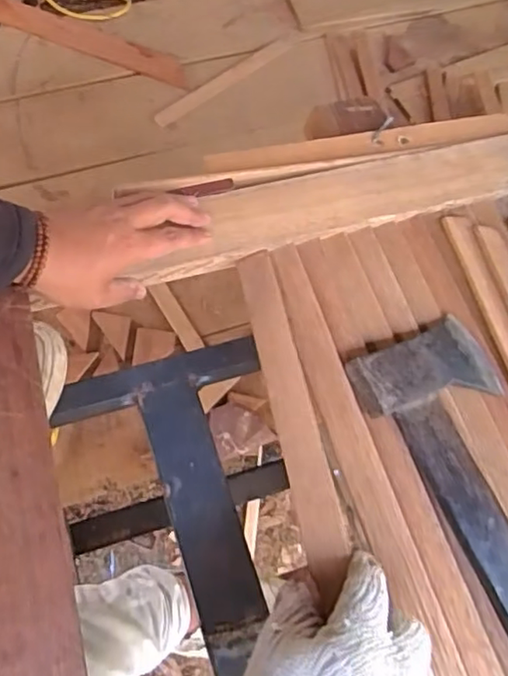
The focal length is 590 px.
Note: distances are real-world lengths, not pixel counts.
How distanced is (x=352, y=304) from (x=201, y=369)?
0.541ft

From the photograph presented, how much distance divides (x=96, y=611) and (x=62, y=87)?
3.026 feet

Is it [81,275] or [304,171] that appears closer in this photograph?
[81,275]

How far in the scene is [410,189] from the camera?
0.57 m

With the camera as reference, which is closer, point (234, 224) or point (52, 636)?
point (52, 636)

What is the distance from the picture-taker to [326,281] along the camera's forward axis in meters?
0.53

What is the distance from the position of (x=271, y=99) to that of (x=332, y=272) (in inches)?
31.21

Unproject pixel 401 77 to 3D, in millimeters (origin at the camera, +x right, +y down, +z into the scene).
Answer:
(312, -568, 1265)

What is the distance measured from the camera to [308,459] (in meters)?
0.47

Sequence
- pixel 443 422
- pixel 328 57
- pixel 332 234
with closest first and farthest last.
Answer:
1. pixel 443 422
2. pixel 332 234
3. pixel 328 57

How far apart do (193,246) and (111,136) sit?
0.69 m

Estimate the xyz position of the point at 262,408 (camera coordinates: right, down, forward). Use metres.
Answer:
(0.006, 0.102, 0.981)

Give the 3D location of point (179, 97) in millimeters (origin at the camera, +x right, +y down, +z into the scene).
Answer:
(-154, -502, 1149)

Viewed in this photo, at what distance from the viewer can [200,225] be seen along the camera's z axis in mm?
501

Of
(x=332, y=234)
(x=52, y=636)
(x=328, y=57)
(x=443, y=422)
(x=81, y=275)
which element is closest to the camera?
(x=52, y=636)

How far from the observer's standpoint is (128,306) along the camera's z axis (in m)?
0.98

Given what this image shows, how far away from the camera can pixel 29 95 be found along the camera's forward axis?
1.06 metres

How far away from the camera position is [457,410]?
51.9 centimetres

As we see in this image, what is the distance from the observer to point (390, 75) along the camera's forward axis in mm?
1263

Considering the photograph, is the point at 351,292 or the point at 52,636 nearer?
the point at 52,636

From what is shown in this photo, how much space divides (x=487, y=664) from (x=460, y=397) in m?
0.18

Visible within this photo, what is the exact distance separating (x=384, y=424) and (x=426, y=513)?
0.220ft

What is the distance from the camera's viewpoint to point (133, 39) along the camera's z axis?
3.764 ft
